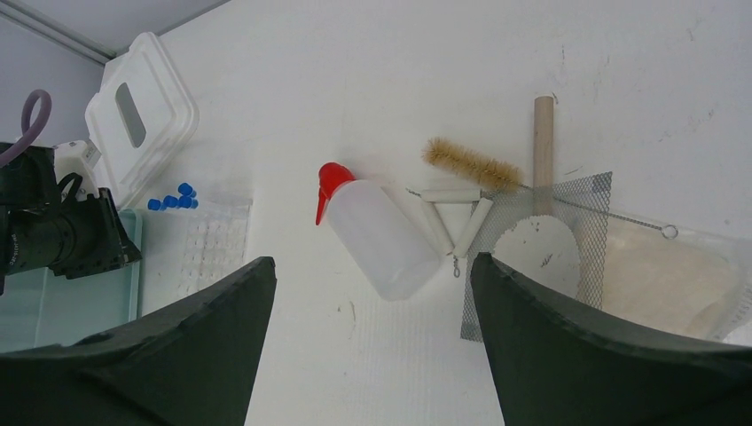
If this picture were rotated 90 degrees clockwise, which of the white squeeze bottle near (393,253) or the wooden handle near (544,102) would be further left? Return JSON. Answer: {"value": "the white squeeze bottle"}
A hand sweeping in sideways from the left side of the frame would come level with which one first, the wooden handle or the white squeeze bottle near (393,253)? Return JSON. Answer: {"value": "the white squeeze bottle"}
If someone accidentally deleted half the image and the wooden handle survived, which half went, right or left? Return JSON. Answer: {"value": "left"}
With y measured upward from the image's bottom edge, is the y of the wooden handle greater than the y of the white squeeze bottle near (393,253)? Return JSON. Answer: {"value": "yes"}
